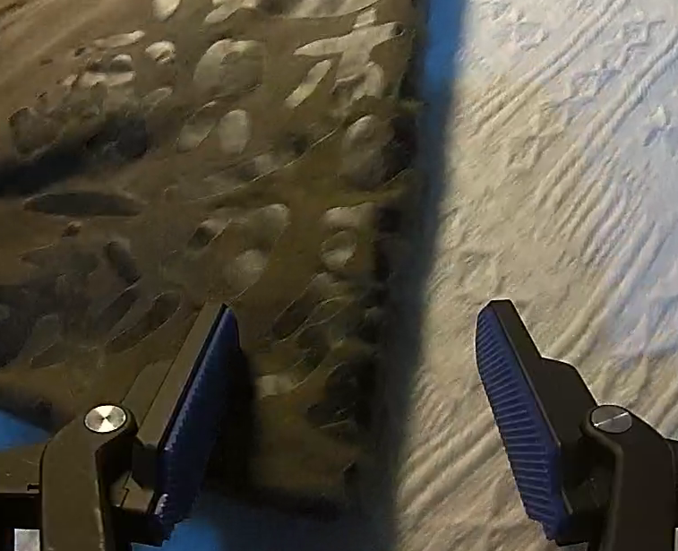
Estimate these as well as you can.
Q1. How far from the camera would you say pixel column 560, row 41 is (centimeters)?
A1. 16.4 cm

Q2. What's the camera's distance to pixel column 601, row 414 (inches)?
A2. 3.0 in

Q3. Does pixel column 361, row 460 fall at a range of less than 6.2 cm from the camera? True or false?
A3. false

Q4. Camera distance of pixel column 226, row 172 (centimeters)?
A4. 15.0 cm

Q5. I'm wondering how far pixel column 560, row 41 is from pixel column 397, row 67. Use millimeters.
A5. 62 mm

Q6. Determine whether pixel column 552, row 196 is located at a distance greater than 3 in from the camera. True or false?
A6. true

